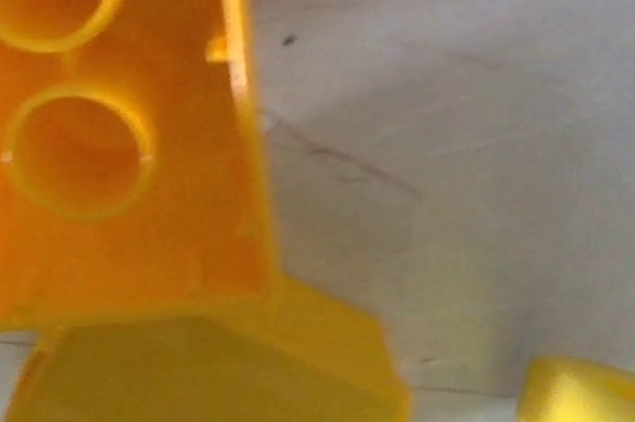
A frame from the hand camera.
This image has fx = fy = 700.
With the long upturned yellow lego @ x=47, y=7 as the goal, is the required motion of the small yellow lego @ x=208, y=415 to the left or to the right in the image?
left

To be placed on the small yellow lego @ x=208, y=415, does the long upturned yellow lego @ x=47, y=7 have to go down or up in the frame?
down

